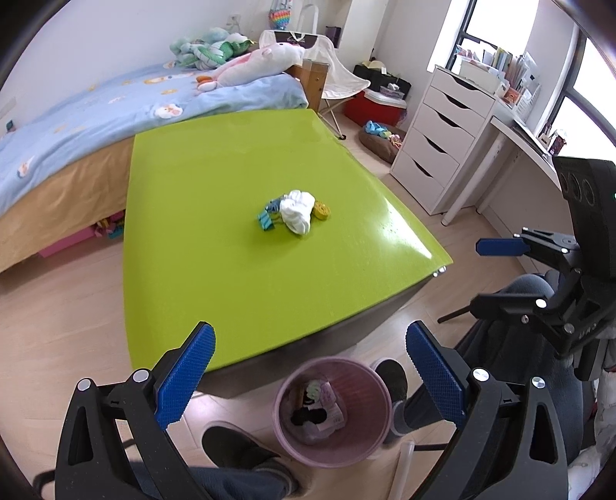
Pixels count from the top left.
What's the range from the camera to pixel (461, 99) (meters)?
~0.666 meters

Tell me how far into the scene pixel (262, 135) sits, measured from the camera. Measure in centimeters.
~45.9 centimeters

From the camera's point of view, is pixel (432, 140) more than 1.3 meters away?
no

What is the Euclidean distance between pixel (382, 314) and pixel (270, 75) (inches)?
~29.7 inches

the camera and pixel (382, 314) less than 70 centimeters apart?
yes

